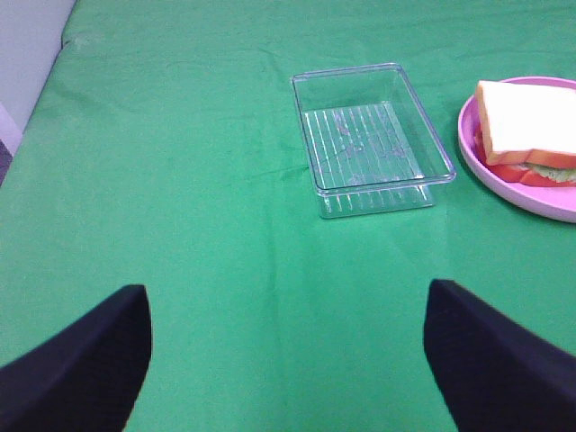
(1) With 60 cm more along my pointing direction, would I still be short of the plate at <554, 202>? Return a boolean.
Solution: False
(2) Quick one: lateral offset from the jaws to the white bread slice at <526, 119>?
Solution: Right by 24.8 cm
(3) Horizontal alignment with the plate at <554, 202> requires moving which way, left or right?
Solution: Right
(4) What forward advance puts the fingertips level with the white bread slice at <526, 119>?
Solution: 34.6 cm
